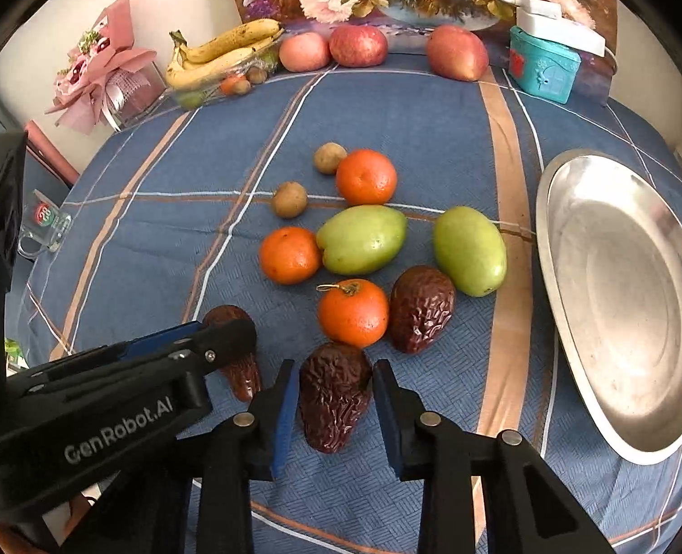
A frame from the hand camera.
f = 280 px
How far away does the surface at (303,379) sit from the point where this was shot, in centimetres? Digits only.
11.8
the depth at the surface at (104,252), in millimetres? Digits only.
236
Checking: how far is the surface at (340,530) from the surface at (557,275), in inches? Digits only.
7.6
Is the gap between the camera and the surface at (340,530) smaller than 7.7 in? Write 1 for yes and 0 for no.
1
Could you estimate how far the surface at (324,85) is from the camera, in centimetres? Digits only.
26.8
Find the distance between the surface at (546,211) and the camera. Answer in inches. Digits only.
4.9
